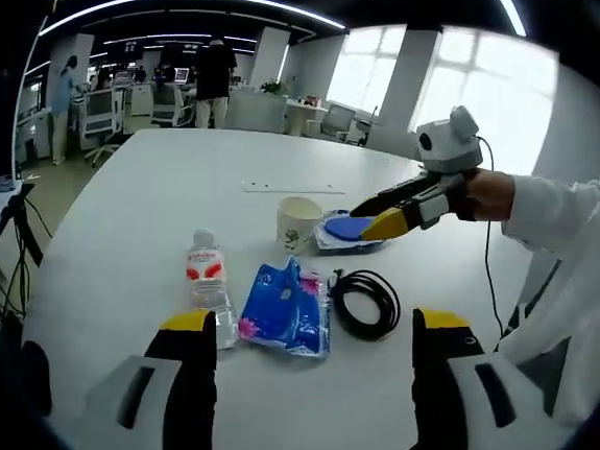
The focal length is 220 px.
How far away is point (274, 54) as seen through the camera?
4.48 metres

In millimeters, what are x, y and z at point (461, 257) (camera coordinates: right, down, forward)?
(450, 96, 490)

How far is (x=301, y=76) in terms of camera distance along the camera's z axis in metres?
4.99

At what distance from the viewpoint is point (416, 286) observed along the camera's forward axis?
14.38 inches

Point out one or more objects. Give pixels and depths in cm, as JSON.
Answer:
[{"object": "red-and-white label", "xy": [206, 264], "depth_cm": 23.9}]

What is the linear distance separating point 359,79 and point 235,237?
4.12 meters

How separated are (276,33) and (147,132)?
5.64 m

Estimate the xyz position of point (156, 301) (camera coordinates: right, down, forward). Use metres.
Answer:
(-0.190, 0.101, 0.232)

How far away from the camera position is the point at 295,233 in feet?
1.11

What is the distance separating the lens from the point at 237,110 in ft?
4.77

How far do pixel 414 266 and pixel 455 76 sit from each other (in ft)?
9.21

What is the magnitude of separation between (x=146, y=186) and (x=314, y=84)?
17.290 feet

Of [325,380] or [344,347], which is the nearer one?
[325,380]

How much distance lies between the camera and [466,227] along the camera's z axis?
2.243ft

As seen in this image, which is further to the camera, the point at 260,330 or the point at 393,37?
the point at 393,37

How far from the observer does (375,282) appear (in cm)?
33.6

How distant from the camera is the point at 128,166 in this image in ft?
1.57

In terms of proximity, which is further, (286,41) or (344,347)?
(286,41)
